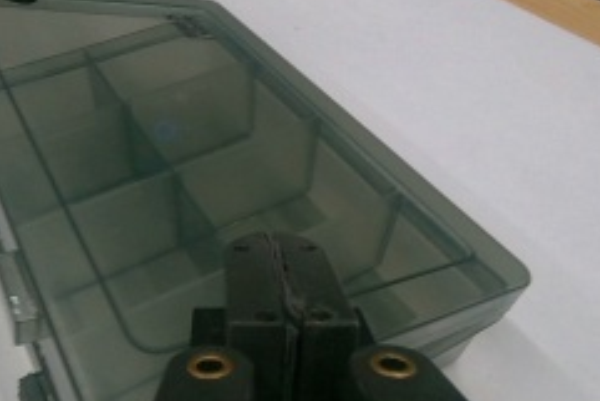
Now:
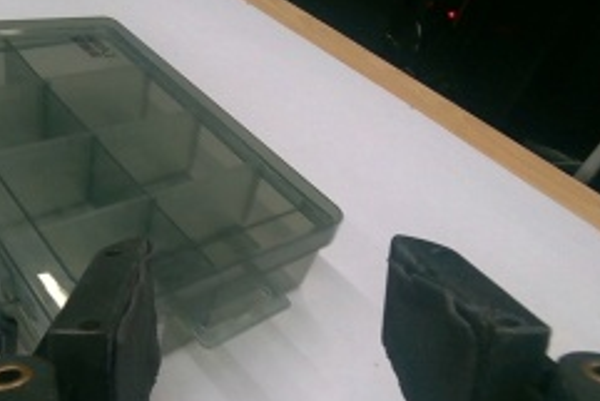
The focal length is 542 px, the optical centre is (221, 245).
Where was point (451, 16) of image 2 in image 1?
out of view
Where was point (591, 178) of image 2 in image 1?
out of view
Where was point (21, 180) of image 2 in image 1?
[94, 236]
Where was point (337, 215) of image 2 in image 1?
[517, 278]
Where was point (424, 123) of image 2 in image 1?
out of view
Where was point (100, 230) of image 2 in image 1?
[179, 312]
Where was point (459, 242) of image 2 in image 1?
out of view
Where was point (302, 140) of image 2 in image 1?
[463, 130]
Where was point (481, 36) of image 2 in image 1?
out of view
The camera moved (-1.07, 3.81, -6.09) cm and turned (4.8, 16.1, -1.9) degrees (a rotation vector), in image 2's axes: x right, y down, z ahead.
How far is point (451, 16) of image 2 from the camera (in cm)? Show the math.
In image 1: out of view, so can't triangulate
Depth ≈ 185.5 cm
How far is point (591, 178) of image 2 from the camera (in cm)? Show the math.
In image 1: out of view, so can't triangulate
Depth ≈ 146.2 cm
